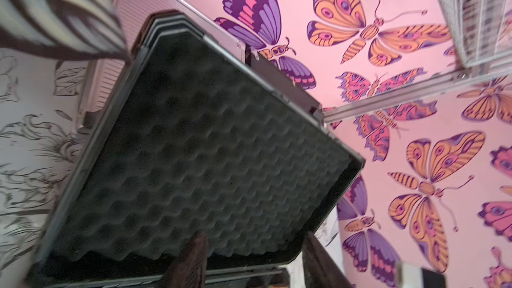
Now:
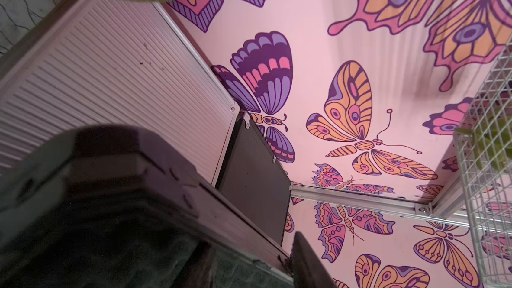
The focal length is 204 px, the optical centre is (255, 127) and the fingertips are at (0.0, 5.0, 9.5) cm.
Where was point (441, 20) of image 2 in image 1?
out of view
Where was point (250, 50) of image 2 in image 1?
out of view
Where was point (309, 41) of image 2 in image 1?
out of view
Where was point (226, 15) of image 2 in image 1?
out of view
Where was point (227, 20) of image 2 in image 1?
out of view
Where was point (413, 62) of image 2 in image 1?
out of view
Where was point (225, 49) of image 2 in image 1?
[216, 0]
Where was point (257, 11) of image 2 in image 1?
out of view
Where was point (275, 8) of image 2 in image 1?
out of view
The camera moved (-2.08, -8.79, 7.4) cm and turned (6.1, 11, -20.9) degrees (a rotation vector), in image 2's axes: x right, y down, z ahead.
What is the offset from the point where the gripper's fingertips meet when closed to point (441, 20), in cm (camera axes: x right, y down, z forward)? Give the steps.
In image 1: out of view, so can't triangulate
Depth by eye ~ 19.0 cm
Right of the camera ~ 17.4 cm
Down from the camera ~ -9.4 cm
Offset = (right, down, depth) - fingertips = (17.4, -9.4, 19.0) - (0.0, 5.0, 9.5) = (17.4, -14.4, 9.5) cm
Is that point where the fingertips would close? no
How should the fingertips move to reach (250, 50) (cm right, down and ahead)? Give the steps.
In image 1: out of view, so can't triangulate
Depth by eye ~ 27.6 cm
Right of the camera ~ -0.7 cm
Down from the camera ~ -9.7 cm
Offset = (right, down, depth) - fingertips = (-0.7, -9.7, 27.6) - (0.0, 5.0, 9.5) = (-0.7, -14.7, 18.1) cm
Is that point where the fingertips would close? no
